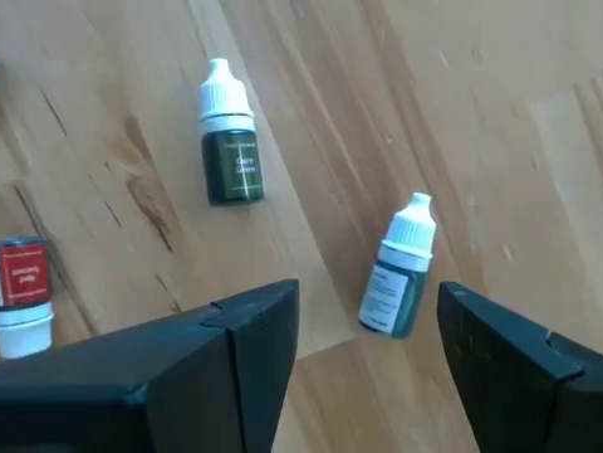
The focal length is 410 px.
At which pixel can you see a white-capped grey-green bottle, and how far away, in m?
[393,279], 0.129 m

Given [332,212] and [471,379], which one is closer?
[471,379]

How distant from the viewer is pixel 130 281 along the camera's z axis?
0.160 meters

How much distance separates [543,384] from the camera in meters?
0.058

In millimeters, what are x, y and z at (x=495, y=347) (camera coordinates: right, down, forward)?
(36, 22, 72)

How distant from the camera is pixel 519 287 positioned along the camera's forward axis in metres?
0.142

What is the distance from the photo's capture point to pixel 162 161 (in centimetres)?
15.5

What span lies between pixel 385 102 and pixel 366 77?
0.037 ft

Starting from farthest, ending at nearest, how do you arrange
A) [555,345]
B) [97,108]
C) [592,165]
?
[97,108]
[592,165]
[555,345]

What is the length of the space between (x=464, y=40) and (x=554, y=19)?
0.032 meters

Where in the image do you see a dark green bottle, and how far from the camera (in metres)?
(231,150), 0.134 metres

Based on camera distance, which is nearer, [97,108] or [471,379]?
[471,379]

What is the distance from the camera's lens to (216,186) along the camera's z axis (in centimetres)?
13.6

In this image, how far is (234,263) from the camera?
0.154 meters

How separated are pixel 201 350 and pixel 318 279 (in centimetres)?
9.3

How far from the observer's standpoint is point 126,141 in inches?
6.13

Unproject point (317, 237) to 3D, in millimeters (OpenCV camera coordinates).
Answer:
(6, 4, 150)

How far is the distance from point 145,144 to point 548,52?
148 mm

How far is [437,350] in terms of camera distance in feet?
0.484
